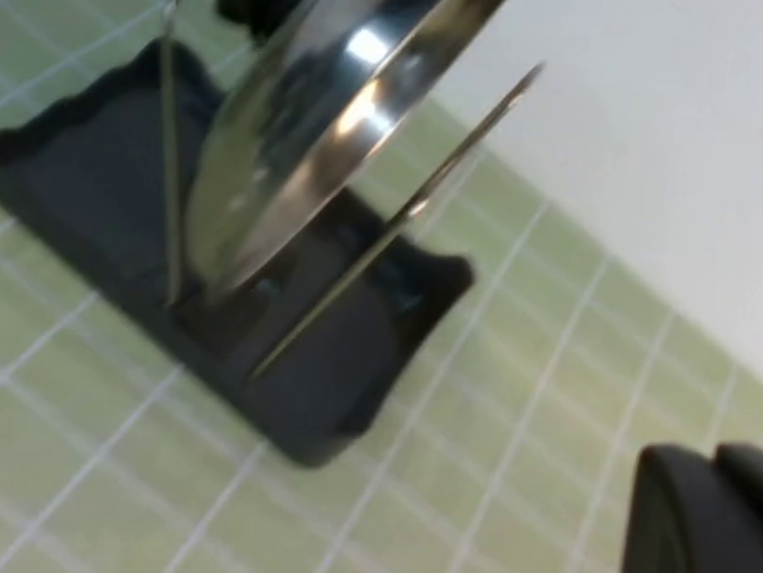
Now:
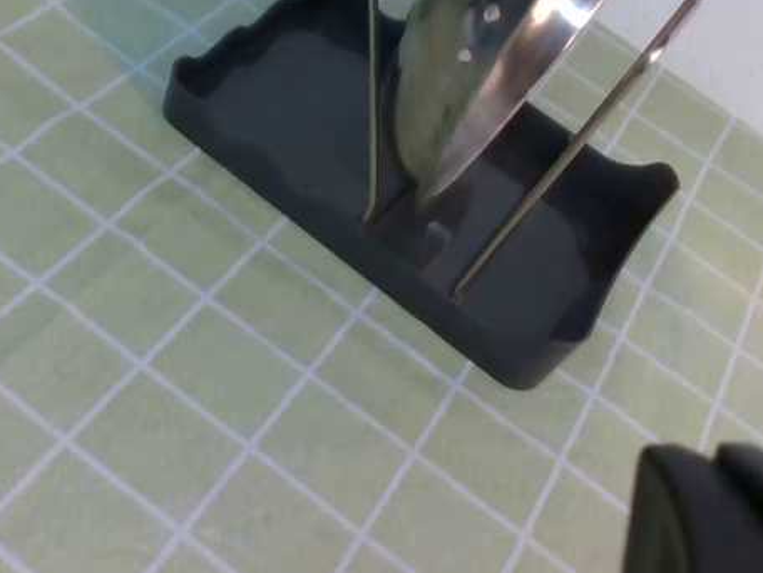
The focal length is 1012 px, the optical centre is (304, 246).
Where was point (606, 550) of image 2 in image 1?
out of view
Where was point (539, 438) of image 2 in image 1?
[321, 518]
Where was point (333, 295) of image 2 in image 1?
[135, 373]
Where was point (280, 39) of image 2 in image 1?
[111, 105]
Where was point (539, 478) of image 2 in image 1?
[315, 559]
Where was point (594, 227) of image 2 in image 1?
[400, 306]
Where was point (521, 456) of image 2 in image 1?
[301, 537]
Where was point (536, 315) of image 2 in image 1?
[334, 395]
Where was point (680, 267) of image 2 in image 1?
[477, 347]
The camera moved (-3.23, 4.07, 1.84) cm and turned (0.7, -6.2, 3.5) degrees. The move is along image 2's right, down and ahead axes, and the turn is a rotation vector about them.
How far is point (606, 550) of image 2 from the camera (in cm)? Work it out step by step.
In image 1: out of view, so can't triangulate
Depth by eye ≈ 37.3 cm
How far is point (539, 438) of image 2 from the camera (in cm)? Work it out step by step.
In image 1: (321, 518)
Lens distortion: small
Corrected for the turn = (321, 518) rotated by (-0.7, 6.2, -3.5) degrees = (449, 529)
Parallax in y = 529 - 438 = 91 px
Pixels from centre = 529 - 246 = 283 px
Depth = (focal length · move down - pixels from centre · move ahead) / parallax = (1012 · 4.07 - 283 · 1.84) / 91 = (4118.84 - 520.72) / 91 = 3598.12 / 91 = 39.5 cm
